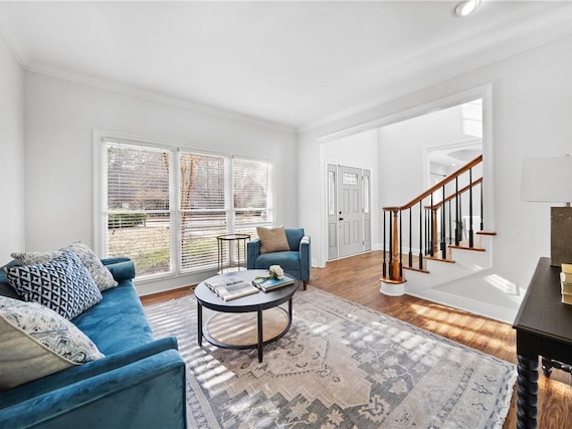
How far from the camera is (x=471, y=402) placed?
142cm

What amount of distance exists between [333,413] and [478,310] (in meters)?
2.11

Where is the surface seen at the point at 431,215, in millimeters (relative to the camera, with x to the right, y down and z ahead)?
(2098, 12, 3487)

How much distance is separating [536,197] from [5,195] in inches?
150

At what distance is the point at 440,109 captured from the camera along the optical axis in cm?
291

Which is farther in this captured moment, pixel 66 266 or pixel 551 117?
pixel 551 117

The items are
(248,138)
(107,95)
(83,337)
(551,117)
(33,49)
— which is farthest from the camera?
(248,138)

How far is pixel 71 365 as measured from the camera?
935 mm

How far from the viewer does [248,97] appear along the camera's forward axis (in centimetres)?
352

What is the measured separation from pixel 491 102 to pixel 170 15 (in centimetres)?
305

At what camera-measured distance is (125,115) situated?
10.7 feet

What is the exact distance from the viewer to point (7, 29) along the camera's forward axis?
84.7 inches

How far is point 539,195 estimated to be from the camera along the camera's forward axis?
1.32 metres

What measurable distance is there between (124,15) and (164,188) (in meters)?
1.95

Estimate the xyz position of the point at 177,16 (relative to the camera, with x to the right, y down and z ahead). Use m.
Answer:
(-0.86, -1.59, 2.05)

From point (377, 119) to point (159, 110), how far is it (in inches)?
119

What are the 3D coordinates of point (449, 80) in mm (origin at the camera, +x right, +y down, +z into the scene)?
(1873, -1522, 2761)

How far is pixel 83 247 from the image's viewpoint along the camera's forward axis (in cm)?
223

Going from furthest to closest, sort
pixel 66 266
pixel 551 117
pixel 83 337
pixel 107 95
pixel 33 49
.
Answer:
pixel 107 95 > pixel 33 49 > pixel 551 117 > pixel 66 266 > pixel 83 337

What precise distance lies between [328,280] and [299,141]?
2748 millimetres

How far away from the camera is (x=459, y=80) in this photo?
106 inches

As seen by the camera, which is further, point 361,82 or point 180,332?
point 361,82

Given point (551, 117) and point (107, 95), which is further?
point (107, 95)
